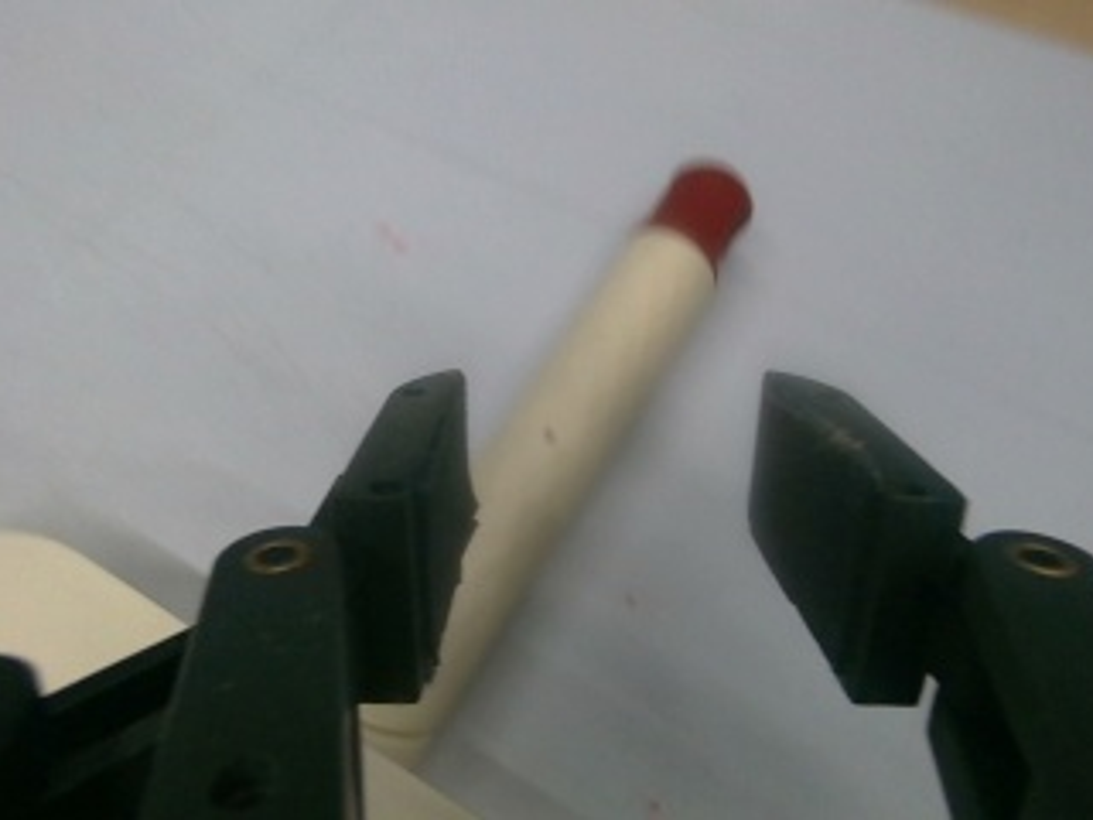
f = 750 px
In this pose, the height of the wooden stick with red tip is 1.7 cm.
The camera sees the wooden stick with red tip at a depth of 15.6 cm.
